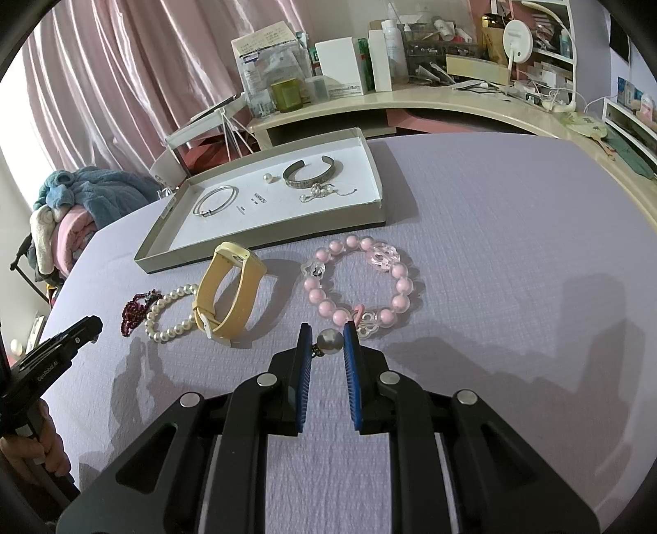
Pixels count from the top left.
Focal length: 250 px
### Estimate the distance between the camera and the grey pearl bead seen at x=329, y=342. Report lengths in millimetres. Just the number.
119

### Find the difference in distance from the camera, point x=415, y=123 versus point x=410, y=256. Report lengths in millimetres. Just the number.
367

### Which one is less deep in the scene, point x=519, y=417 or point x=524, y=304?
point x=519, y=417

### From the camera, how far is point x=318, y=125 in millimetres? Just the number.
675

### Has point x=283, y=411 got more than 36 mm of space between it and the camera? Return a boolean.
True

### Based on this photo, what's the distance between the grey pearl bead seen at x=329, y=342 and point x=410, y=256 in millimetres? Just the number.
105

